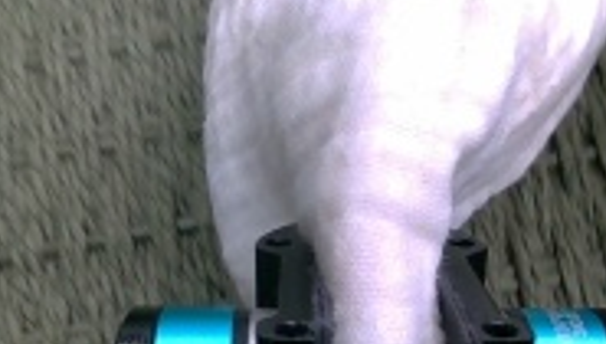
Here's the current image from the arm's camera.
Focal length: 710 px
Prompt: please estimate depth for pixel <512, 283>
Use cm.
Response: 15.1 cm

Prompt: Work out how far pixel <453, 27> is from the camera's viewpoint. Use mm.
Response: 112 mm

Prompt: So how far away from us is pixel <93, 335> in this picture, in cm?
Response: 15.1 cm

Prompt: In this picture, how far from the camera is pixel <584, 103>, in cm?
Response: 16.4 cm

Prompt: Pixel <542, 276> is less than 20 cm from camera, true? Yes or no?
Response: Yes

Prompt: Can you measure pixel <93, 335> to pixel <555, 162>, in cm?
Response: 10.9 cm

